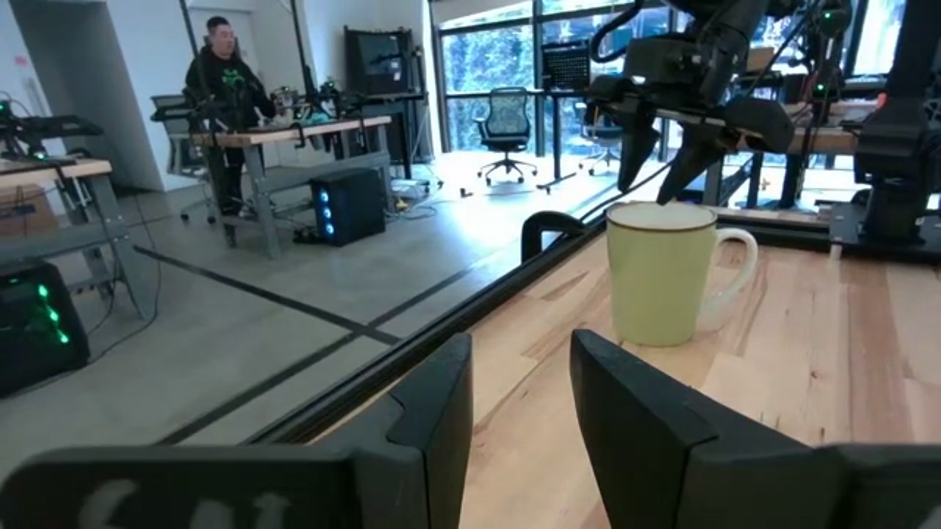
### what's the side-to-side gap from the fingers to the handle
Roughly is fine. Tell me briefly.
About 24 centimeters to the right, I think.

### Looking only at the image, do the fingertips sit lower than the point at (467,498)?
No.

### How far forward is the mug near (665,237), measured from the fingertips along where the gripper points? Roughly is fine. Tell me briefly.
28 centimeters from the fingertips.

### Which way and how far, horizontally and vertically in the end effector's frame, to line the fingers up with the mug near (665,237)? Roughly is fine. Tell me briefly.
It's 15 centimeters to the right and 5 centimeters down.

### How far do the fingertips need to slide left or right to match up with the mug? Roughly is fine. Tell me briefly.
Should be 15 centimeters to the right.

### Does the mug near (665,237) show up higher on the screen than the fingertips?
Yes.

